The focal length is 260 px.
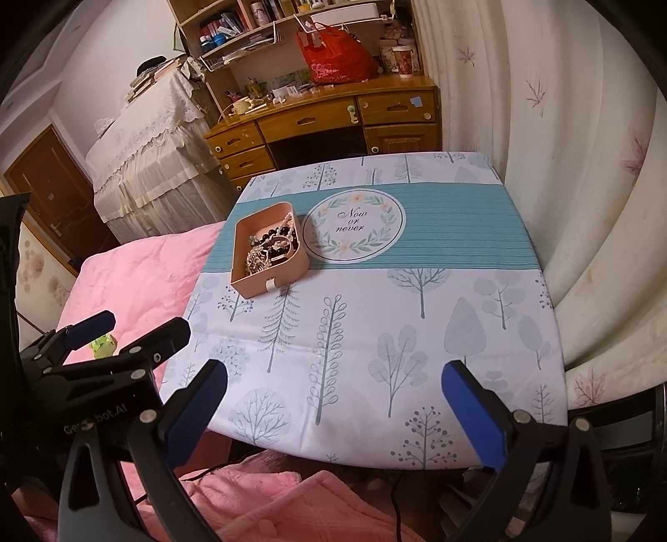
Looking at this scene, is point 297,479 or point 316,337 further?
point 316,337

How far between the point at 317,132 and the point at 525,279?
1103mm

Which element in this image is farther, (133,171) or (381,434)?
(133,171)

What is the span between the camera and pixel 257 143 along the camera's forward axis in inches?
44.37

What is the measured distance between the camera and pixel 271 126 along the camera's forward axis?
1040 mm

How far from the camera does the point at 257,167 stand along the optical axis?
1260 millimetres

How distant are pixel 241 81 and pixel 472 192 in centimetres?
164.8

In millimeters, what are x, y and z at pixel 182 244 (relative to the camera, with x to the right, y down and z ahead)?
(-580, -163, 843)

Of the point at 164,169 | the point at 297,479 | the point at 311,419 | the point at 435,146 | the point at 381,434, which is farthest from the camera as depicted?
the point at 164,169

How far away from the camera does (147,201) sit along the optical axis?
1.375 m

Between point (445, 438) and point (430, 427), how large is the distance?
0.079 feet

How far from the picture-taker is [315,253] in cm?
45.5

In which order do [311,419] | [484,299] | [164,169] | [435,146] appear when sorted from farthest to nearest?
[164,169] > [435,146] > [484,299] > [311,419]

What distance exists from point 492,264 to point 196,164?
1.511 meters

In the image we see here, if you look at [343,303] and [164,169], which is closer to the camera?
[343,303]

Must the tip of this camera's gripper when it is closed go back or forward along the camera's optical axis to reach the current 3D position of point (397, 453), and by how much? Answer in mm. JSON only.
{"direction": "forward", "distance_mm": 122}

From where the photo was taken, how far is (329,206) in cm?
52.0

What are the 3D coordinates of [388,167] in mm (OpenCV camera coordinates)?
(128, -284, 552)

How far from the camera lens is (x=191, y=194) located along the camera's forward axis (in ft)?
4.375

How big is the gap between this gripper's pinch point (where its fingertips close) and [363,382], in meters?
0.205

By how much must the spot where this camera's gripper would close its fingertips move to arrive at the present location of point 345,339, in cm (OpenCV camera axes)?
(1.5, 3.7, 22.2)

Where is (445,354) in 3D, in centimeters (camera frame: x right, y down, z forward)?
(14.4, 8.8, 30.2)

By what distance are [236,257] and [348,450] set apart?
37.4cm

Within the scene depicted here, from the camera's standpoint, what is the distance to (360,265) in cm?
41.5

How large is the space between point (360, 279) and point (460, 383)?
31.4 cm

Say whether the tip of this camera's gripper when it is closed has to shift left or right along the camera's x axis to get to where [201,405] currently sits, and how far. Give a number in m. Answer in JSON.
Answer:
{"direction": "left", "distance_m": 0.053}

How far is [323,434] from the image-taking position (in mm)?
286
